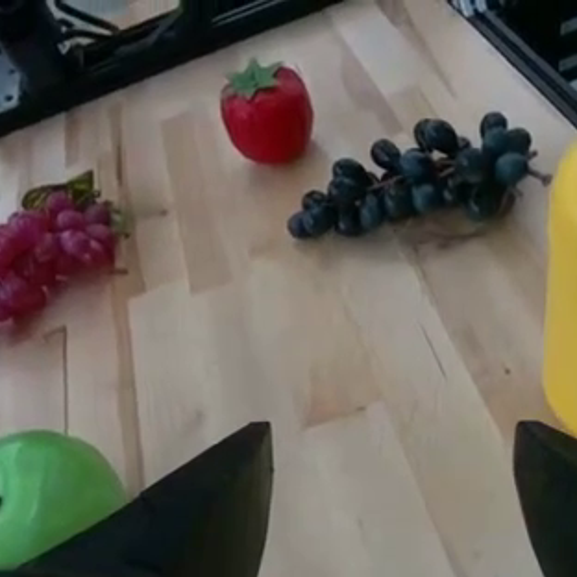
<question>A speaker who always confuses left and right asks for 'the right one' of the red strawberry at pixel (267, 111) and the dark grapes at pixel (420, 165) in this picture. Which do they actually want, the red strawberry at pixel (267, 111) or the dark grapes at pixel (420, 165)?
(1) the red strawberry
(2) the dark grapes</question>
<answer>1</answer>
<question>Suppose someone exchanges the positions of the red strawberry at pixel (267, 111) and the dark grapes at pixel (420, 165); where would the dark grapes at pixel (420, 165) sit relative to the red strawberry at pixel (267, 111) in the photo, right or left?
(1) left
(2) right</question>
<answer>1</answer>
